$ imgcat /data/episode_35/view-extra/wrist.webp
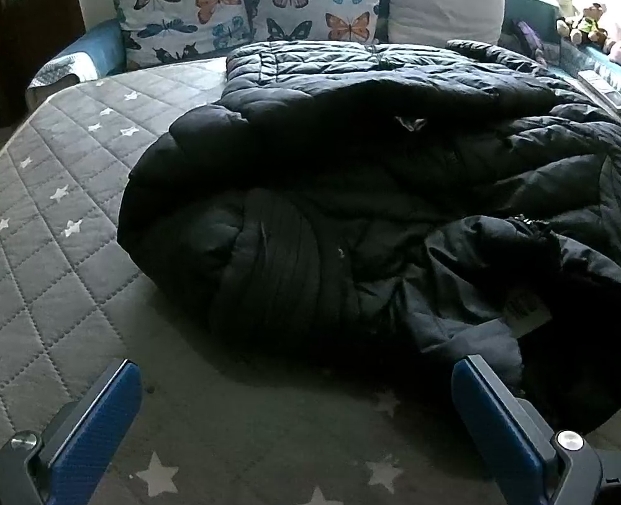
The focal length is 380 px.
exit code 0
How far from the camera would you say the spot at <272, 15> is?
approx. 148.4cm
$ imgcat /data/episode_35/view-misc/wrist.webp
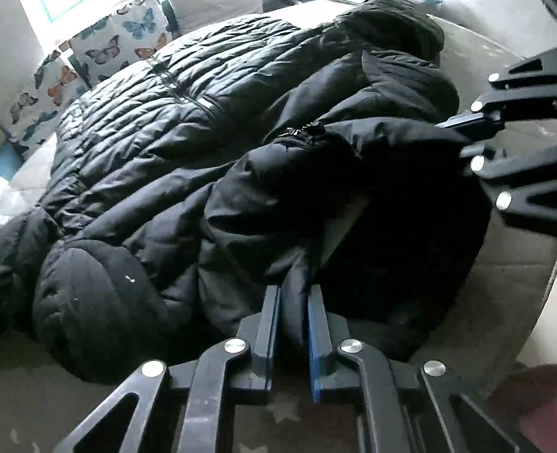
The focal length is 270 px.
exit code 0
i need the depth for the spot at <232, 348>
approx. 7.6cm
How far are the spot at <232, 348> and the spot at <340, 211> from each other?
approx. 10.8cm
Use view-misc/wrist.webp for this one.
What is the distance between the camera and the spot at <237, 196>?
approx. 15.5cm
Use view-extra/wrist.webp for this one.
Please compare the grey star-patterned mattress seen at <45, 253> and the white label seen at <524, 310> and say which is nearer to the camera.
the white label
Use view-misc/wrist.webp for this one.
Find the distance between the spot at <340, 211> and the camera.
approx. 16.0cm
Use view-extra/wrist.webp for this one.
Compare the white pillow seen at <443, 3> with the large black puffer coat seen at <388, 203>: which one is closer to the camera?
the large black puffer coat
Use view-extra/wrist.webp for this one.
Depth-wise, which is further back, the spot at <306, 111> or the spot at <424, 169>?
the spot at <424, 169>
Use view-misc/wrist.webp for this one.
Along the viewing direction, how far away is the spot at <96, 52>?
approx. 107.0cm
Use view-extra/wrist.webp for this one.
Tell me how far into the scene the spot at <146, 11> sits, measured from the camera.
approx. 136.9cm
